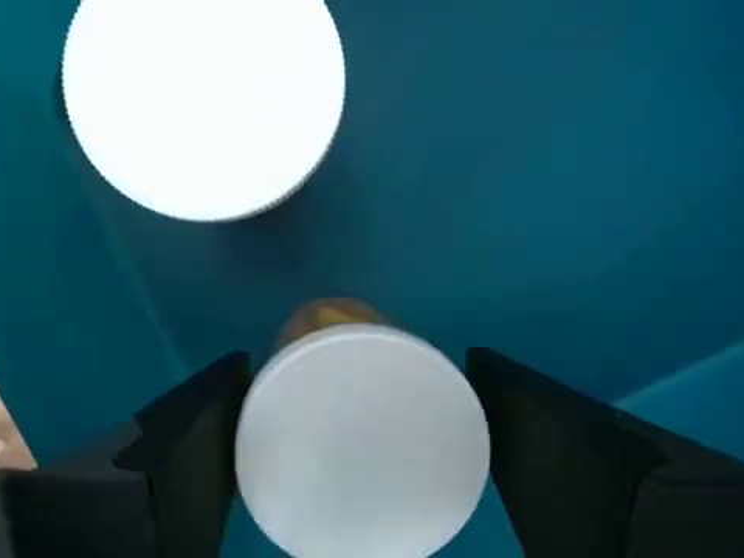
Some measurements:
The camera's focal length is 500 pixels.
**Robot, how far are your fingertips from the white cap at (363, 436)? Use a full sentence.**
The gap from the gripper tips to the white cap at (363, 436) is around 0.023 meters.

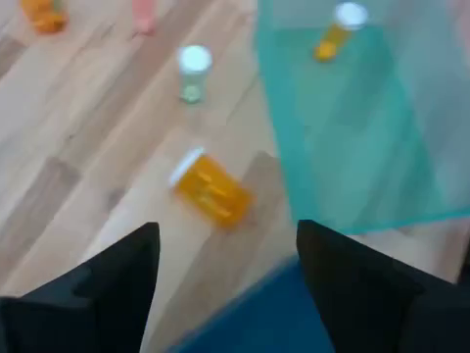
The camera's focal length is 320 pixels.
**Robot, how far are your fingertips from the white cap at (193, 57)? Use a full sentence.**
The gap from the gripper tips to the white cap at (193, 57) is around 0.213 meters.

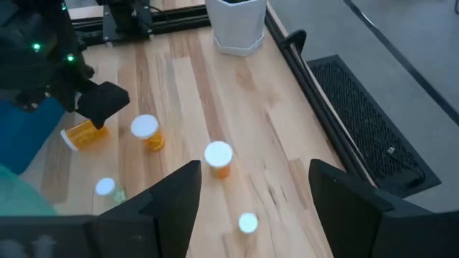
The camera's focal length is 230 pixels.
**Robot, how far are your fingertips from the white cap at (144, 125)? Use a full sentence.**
The gap from the gripper tips to the white cap at (144, 125) is around 0.333 meters.

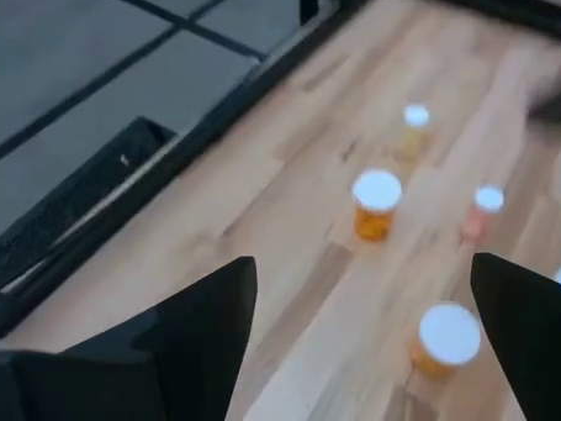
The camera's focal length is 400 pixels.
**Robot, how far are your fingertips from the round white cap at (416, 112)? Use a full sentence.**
The gap from the gripper tips to the round white cap at (416, 112) is around 0.357 meters.

